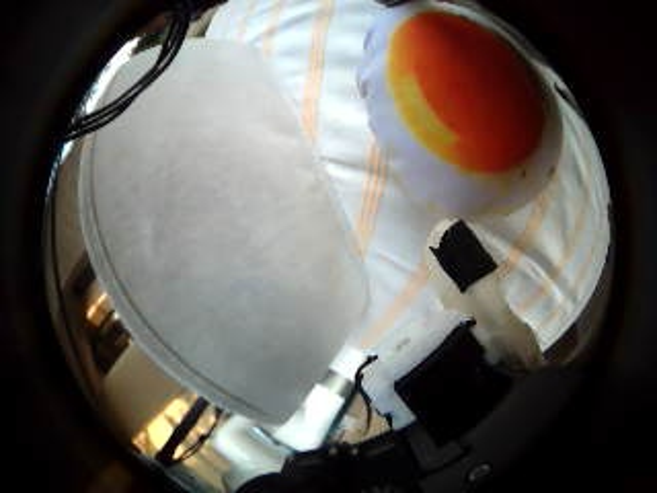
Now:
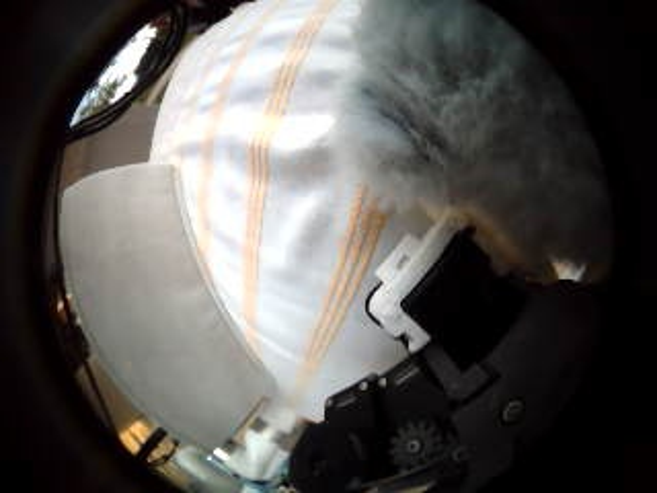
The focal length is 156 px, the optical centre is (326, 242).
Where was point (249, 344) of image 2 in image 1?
[357, 220]
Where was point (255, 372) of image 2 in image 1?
[357, 271]
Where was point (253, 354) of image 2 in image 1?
[357, 242]
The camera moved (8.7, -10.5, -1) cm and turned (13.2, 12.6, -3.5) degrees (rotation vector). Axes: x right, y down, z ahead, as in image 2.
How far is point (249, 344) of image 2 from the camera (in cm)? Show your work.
In image 1: (357, 220)
Lens distortion: too large to triangulate
Estimated depth ≈ 14.9 cm
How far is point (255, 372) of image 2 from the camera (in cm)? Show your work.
In image 1: (357, 271)
Lens distortion: too large to triangulate
Estimated depth ≈ 15.2 cm
